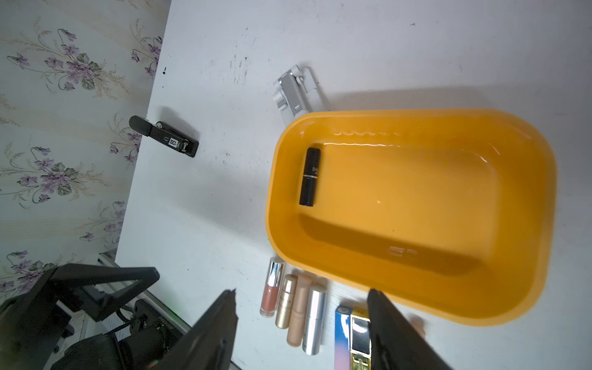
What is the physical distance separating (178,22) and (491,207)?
0.666 meters

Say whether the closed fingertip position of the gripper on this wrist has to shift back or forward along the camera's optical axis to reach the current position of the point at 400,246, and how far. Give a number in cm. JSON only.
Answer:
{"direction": "forward", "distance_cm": 14.7}

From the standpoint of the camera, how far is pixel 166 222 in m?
0.438

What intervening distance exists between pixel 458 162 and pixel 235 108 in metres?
0.345

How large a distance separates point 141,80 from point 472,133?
2.335ft

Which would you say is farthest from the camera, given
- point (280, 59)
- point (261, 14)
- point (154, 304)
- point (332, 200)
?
point (154, 304)

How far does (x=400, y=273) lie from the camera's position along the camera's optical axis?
0.236 metres

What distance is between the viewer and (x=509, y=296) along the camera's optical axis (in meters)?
0.161

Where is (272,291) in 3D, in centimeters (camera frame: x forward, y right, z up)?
(29.3, -3.6, -14.2)

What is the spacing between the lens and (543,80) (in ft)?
0.669

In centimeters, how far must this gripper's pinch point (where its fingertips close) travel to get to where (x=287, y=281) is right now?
20.6

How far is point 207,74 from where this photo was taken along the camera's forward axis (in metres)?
0.424

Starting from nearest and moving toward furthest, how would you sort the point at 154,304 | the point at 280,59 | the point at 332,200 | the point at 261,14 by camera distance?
1. the point at 332,200
2. the point at 280,59
3. the point at 261,14
4. the point at 154,304

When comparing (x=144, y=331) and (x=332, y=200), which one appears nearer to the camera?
(x=332, y=200)

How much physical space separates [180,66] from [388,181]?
493 millimetres

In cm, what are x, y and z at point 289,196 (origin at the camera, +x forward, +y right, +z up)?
(28.6, -1.1, -1.6)

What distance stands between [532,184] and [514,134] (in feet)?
0.125

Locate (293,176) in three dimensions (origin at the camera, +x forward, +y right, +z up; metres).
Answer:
(0.290, -0.005, 0.009)

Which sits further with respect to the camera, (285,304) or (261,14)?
(261,14)

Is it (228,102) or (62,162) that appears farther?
(62,162)

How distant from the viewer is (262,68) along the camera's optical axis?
14.23 inches

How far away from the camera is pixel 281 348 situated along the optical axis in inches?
11.77

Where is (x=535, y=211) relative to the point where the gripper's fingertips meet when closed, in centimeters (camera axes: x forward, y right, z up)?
(6.0, 17.7, 3.1)

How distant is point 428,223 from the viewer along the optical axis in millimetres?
232

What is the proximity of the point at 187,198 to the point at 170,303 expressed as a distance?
19.6cm

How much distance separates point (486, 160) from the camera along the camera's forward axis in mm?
213

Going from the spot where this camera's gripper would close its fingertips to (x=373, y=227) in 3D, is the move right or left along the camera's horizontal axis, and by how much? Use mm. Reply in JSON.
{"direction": "right", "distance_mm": 93}
